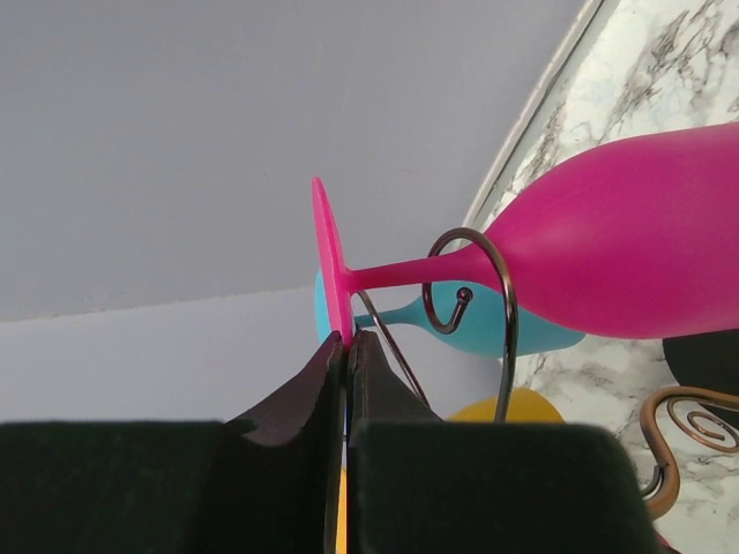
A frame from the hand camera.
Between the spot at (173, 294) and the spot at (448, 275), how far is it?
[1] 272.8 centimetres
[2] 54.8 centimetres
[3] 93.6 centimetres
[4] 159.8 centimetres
2
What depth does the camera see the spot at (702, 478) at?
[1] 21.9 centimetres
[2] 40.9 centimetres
2
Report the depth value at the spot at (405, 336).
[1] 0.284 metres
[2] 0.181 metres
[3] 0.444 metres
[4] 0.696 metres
4
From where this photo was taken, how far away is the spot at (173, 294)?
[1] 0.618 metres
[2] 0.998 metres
1
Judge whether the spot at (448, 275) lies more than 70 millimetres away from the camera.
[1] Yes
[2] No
1
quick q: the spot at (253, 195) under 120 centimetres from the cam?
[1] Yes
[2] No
1
